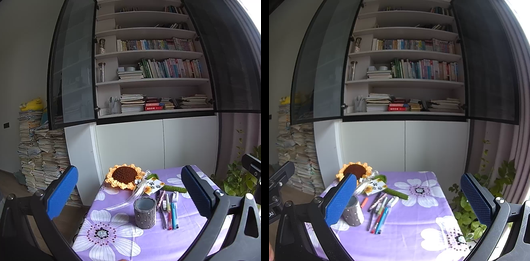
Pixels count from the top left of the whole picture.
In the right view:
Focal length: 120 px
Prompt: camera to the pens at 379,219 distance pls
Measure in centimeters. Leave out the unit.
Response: 34.8

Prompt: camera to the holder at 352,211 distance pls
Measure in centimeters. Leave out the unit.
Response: 30.0

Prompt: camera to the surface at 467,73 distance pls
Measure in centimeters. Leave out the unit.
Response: 86.3

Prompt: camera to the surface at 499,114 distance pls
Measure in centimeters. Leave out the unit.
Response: 54.8

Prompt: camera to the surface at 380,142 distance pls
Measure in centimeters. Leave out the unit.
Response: 94.2

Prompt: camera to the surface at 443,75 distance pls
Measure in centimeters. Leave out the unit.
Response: 101.5

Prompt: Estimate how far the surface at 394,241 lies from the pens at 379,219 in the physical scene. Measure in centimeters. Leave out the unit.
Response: 11.0

